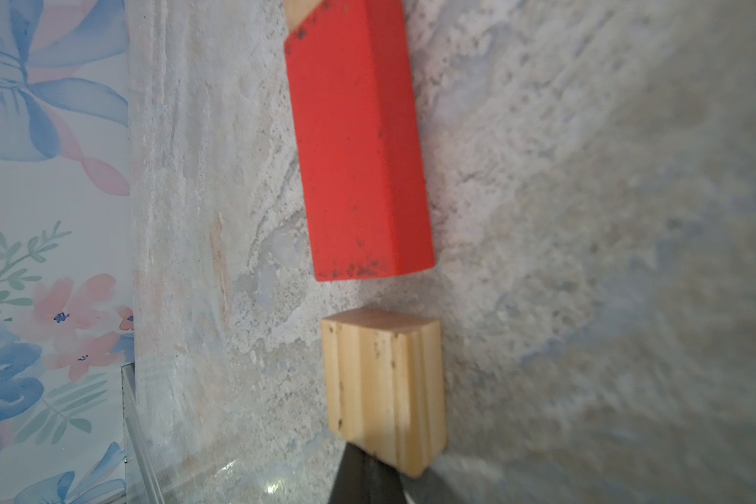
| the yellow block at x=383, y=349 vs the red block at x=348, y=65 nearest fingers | yellow block |
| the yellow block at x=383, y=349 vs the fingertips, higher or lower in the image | higher |
